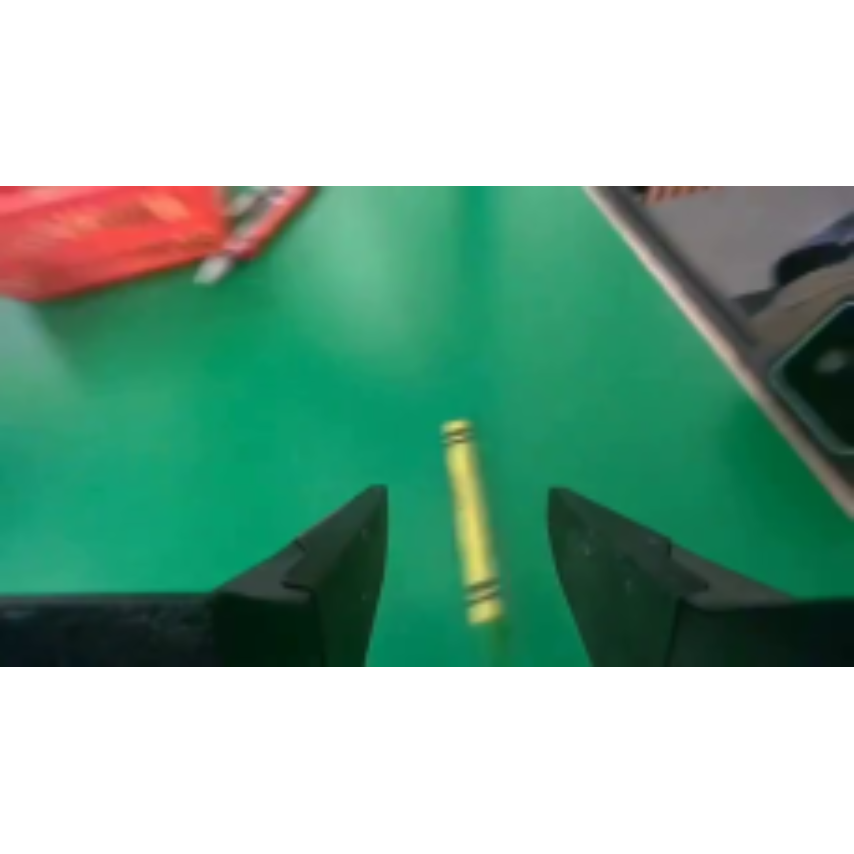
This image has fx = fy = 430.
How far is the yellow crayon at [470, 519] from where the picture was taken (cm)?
15.8 centimetres
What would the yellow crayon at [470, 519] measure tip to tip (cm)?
7.7 centimetres
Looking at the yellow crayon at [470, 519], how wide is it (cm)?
1.3 centimetres
